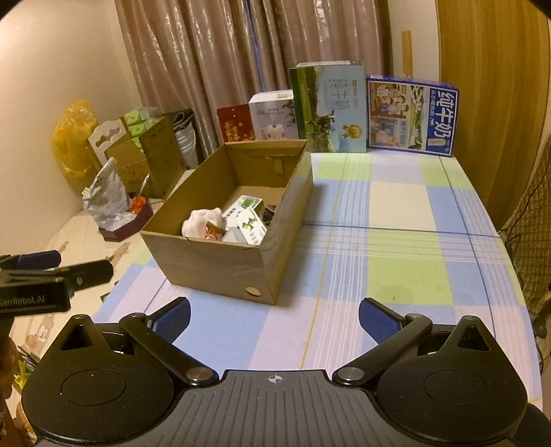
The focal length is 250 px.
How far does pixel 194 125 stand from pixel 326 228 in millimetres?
1561

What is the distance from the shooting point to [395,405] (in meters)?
0.043

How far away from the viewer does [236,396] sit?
4.9 cm

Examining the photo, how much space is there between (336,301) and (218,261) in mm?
189

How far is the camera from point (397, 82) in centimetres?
56.2

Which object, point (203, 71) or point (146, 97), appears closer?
point (203, 71)

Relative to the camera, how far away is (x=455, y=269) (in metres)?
0.376

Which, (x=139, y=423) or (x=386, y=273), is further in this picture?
(x=386, y=273)

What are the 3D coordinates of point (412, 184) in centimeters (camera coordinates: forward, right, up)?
(57.2, 34.5, 13.3)

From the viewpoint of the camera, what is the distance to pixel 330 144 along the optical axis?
2.375 ft

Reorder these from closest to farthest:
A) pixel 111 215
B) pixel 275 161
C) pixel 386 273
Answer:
pixel 386 273 < pixel 275 161 < pixel 111 215

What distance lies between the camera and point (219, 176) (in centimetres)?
59.2

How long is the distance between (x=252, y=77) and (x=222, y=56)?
262 mm

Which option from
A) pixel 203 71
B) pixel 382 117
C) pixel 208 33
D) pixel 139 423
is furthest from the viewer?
pixel 203 71

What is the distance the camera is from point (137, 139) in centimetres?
111.3

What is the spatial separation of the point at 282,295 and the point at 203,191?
28.6cm

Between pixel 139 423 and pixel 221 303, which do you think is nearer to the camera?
pixel 139 423

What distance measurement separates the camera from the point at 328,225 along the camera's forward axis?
1.694ft

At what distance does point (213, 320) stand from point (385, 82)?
72.3 cm

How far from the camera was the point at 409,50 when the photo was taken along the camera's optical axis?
0.767m

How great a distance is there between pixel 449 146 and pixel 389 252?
48.5 centimetres

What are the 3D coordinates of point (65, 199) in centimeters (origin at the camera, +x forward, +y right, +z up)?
(129.7, -140.6, 25.9)

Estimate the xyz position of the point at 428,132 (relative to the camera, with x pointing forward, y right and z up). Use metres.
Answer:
(0.624, 0.461, 0.316)
